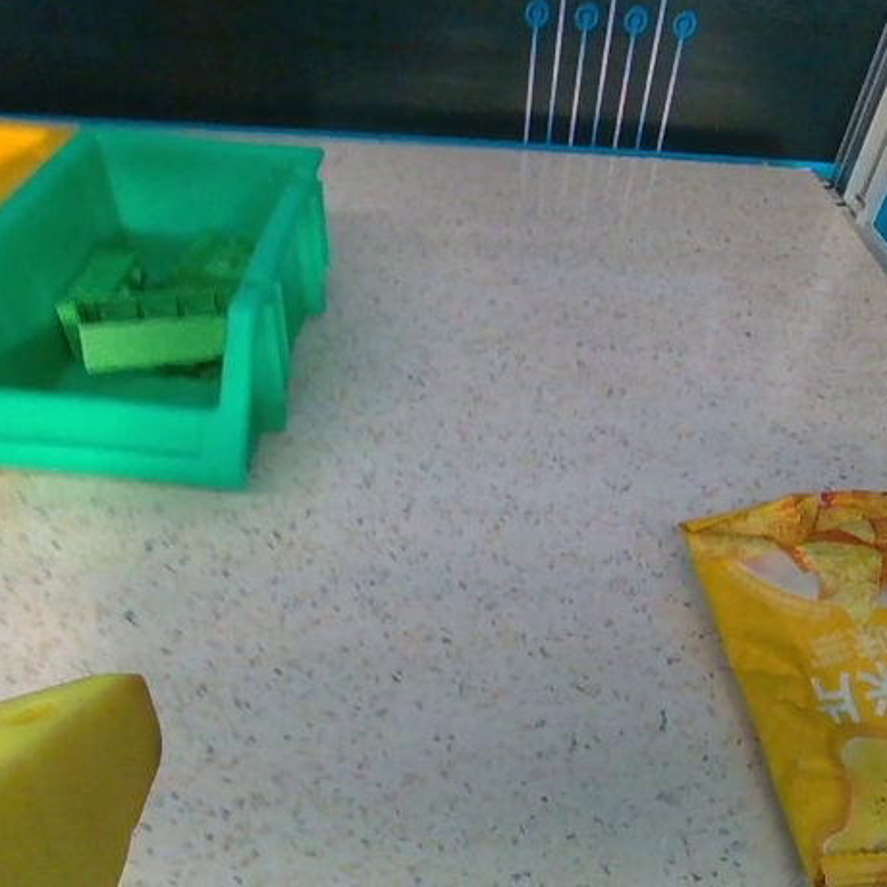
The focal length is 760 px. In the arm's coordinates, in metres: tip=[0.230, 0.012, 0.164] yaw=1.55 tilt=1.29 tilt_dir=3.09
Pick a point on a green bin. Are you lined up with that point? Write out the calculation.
Green bin: at (91, 425)
Where the gripper would land if lowered vertically: below the image
Error right in the image ≈ -0.152 m
Error up in the image ≈ 0.164 m
Image right, in the arm's axes = (cos(yaw), sin(yaw)) = (cos(1.55), sin(1.55)) = (0.021, 1.000)
Image up, in the arm's axes = (-sin(yaw), cos(yaw)) = (-1.000, 0.021)
Move = error right × image right + error up × image up = -0.152 × (0.021, 1.000) + 0.164 × (-1.000, 0.021) = (-0.167, -0.149) m
Target = tip + move = (0.230, 0.012) + (-0.167, -0.149) = (0.063, -0.137) m
Length of the move = √((-0.167)² + (-0.149)²) = 0.224 m
Lined up (within 0.02 m)? 0.224 ≥ 0.02, so no
